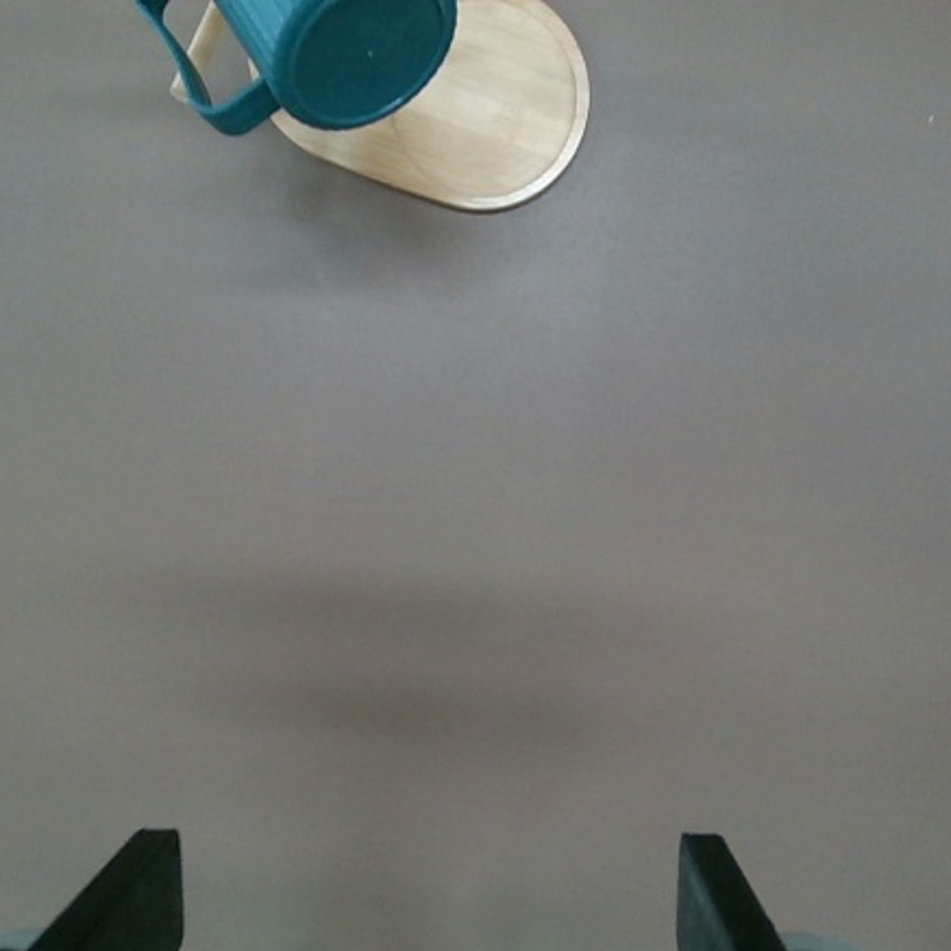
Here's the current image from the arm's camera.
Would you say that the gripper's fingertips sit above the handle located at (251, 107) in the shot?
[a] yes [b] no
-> [b] no
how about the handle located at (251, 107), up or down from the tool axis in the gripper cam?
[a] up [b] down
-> [a] up
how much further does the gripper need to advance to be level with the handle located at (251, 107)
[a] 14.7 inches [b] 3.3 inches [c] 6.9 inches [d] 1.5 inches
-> [c] 6.9 inches
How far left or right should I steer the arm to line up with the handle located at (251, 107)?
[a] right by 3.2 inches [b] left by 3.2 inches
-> [b] left by 3.2 inches
